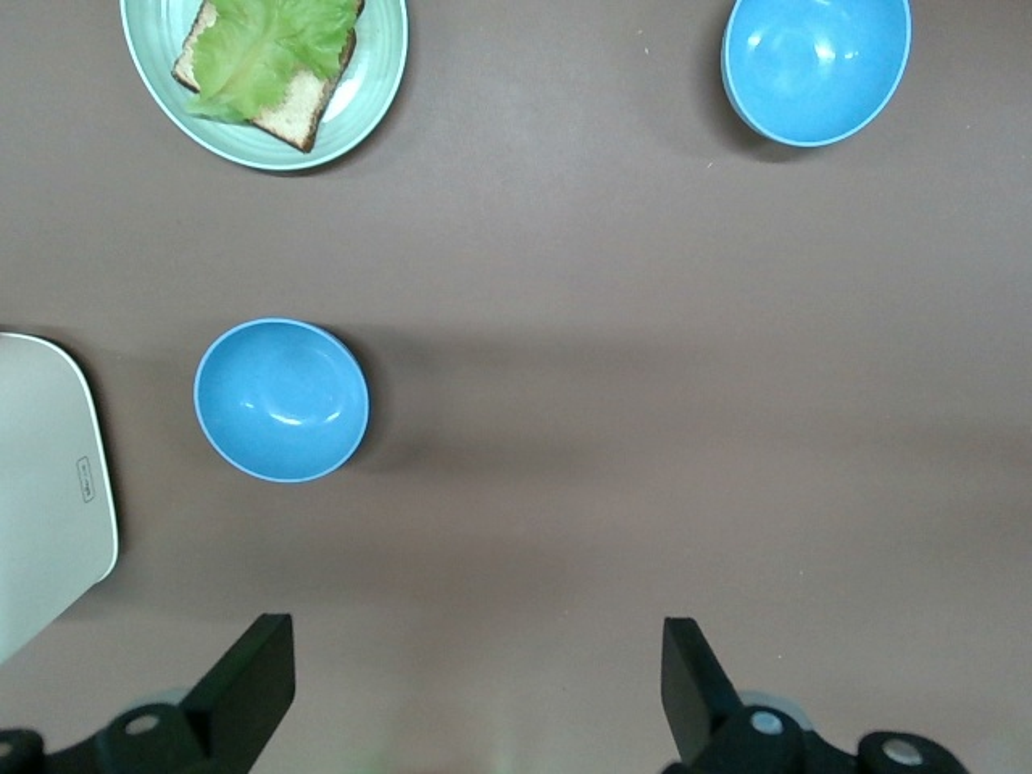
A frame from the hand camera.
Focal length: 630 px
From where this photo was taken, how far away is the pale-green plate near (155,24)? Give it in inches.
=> 18.0 in
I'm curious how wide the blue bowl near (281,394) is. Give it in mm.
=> 137 mm
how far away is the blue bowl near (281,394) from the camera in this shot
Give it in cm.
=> 54.2 cm
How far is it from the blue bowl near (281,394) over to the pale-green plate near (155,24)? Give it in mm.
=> 292 mm
